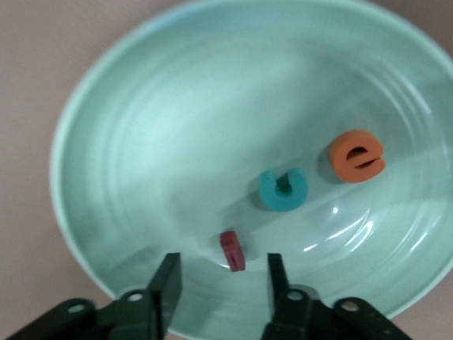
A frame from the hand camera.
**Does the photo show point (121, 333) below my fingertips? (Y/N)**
Y

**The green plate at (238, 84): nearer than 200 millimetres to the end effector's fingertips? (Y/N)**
Y

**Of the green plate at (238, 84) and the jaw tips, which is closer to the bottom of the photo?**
the jaw tips

